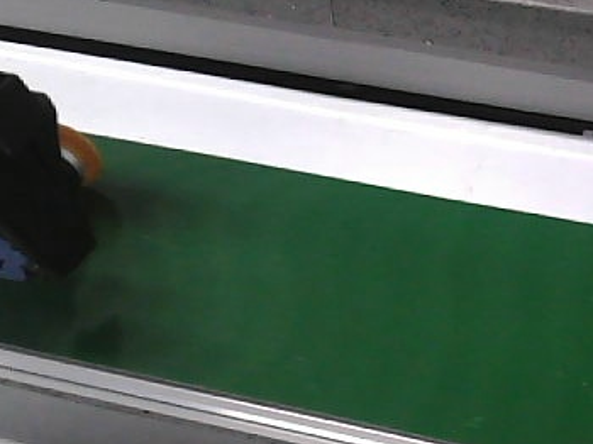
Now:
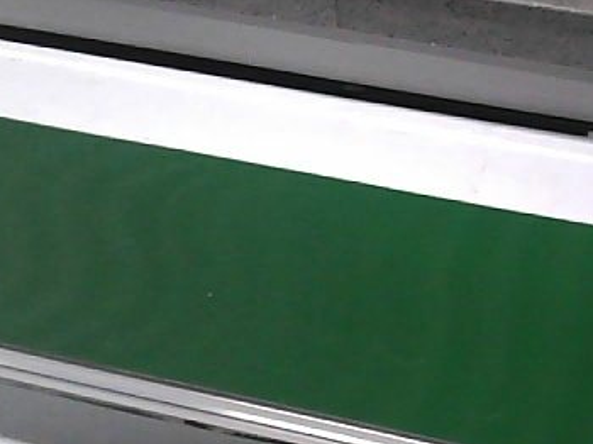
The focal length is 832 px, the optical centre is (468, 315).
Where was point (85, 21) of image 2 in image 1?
[81, 20]
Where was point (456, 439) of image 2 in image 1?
[457, 439]
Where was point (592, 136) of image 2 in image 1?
[588, 135]
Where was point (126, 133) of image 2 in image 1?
[121, 132]
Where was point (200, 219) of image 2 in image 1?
[195, 218]
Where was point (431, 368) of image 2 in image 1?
[426, 366]
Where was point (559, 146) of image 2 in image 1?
[555, 145]
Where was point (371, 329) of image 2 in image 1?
[366, 328]
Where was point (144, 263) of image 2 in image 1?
[139, 262]
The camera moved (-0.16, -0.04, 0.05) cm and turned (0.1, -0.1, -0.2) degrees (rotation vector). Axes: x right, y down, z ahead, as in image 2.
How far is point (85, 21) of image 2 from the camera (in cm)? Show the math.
Same point in image 1: (81, 20)
Lens distortion: small
Corrected for the turn = (81, 20) rotated by (-0.1, 0.1, 0.2) degrees = (84, 21)
Disparity in x = 84 - 85 = -1 px, too small to triangulate
Depth ≈ 60.8 cm
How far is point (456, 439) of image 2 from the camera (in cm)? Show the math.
Same point in image 1: (457, 439)
Lens distortion: small
Corrected for the turn = (457, 439) rotated by (-0.1, 0.1, 0.2) degrees = (458, 440)
Disparity in x = 458 - 456 = 2 px, too small to triangulate
Depth ≈ 32.1 cm
